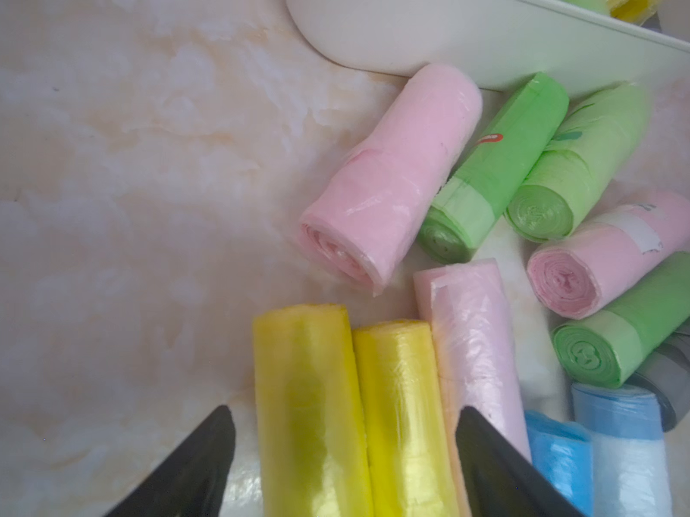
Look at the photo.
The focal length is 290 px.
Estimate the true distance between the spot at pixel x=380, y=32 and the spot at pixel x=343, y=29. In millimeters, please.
21 mm
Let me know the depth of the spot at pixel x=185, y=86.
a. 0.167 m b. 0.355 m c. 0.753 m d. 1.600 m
a. 0.167 m
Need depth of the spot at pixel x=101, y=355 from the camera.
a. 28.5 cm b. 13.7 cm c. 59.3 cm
b. 13.7 cm
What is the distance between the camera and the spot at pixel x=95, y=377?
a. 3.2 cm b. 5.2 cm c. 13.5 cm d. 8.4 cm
c. 13.5 cm
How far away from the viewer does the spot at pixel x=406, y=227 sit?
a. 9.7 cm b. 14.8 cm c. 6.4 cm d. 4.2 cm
b. 14.8 cm
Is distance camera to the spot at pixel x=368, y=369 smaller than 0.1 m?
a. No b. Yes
a. No
